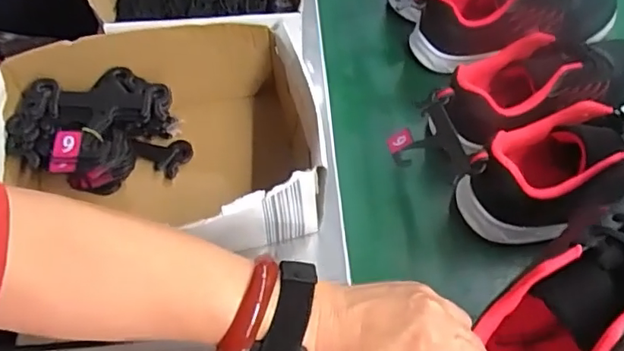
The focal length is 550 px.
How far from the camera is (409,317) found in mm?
324

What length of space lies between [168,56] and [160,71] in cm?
1.7

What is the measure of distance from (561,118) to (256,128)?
0.305 m

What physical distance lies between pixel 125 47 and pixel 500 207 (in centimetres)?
35.9

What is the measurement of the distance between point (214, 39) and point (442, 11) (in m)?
0.248

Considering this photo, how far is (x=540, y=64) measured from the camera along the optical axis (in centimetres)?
54.5

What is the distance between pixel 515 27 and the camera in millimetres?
586

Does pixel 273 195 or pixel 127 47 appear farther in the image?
pixel 127 47

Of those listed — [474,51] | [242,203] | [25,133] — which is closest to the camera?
[242,203]

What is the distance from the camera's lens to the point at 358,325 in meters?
0.326

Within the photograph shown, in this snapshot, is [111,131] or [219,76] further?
[219,76]

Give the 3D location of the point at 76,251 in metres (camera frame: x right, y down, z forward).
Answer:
(-0.122, 0.039, 0.310)

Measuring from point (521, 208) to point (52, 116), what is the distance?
1.293ft

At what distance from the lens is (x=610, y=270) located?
0.333 m

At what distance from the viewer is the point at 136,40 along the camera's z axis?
0.503 m

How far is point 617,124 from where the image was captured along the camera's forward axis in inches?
18.18

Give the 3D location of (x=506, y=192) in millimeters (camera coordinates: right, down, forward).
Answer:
(167, 15, 450)

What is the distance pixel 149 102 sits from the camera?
47.4 centimetres

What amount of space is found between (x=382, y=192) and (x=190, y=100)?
0.683 ft

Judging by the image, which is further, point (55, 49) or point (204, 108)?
point (204, 108)

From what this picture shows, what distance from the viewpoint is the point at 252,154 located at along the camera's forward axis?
1.957ft

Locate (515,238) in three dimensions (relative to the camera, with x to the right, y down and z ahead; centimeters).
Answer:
(18.5, 5.7, 47.7)

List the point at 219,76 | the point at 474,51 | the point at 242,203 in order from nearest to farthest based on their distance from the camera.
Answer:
the point at 242,203 < the point at 219,76 < the point at 474,51
